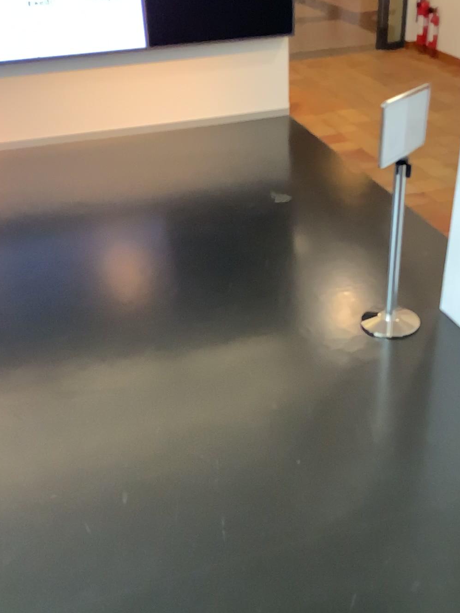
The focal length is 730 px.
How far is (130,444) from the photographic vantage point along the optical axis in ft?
11.6

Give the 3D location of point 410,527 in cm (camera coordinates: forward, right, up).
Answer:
(300, 75, -92)

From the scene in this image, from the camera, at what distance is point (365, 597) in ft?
8.93

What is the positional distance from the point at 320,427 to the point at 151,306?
157 cm

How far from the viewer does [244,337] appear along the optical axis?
170 inches

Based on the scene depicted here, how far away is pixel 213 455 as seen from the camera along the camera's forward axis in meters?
3.45

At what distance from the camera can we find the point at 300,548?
2.94 m

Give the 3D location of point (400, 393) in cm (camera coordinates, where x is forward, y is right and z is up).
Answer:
(379, 89, -45)

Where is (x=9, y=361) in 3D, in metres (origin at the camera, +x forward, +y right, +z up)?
(4.21, -1.26, -0.32)

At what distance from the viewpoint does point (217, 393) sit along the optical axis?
3869 millimetres

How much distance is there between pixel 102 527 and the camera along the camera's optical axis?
309cm

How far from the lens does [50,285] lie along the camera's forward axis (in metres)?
4.99

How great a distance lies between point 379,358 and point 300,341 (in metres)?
0.48

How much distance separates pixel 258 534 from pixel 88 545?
0.70m

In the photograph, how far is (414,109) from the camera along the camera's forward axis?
13.1 ft
